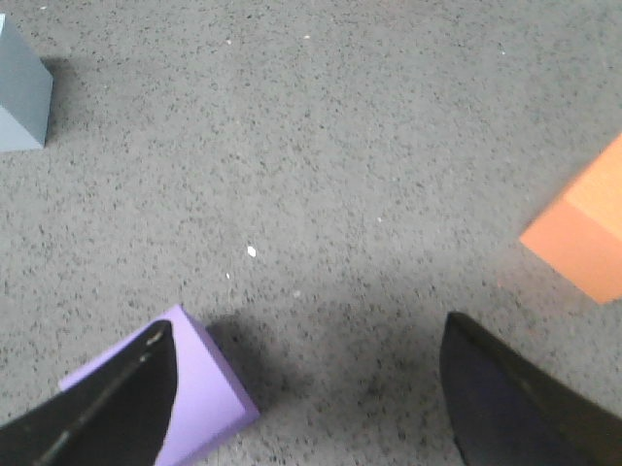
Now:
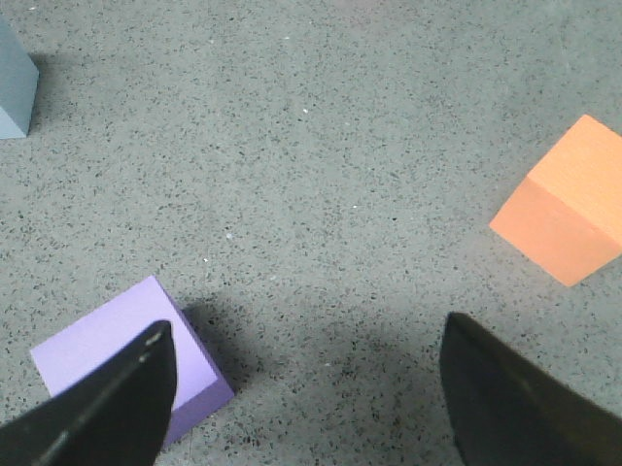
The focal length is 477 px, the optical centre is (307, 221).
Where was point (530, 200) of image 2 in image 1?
[565, 219]
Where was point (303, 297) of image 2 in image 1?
[327, 314]
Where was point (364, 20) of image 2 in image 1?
[388, 16]
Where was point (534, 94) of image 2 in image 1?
[568, 96]
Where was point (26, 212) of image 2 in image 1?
[47, 226]
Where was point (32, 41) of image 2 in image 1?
[44, 44]
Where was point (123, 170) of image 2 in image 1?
[143, 181]
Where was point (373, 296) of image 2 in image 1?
[399, 313]
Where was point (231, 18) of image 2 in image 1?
[249, 16]
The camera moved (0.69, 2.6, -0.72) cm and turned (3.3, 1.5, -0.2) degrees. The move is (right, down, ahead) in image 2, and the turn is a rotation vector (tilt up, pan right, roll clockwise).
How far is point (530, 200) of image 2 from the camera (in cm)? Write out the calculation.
In image 1: (565, 219)
Lens distortion: small
Without the rotation = (565, 219) rotated by (-3.3, -1.5, 0.2) degrees = (549, 247)
Disparity in y = 247 - 200 = 47 px
Pixels from centre = 247 - 221 = 26 px
Depth = (focal length * move down - pixels from centre * move ahead) / disparity = (477 * 2.6 - 26 * (-0.72)) / 47 = (1240.2 - (-18.72)) / 47 = 1258.92 / 47 = 26.8 cm
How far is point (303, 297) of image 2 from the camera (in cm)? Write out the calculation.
In image 1: (327, 314)
Lens distortion: small
Without the rotation = (327, 314) rotated by (-3.3, -1.5, 0.2) degrees = (314, 343)
Disparity in y = 343 - 297 = 46 px
Pixels from centre = 343 - 221 = 122 px
Depth = (focal length * move down - pixels from centre * move ahead) / disparity = (477 * 2.6 - 122 * (-0.72)) / 46 = (1240.2 - (-87.84)) / 46 = 1328.04 / 46 = 28.9 cm
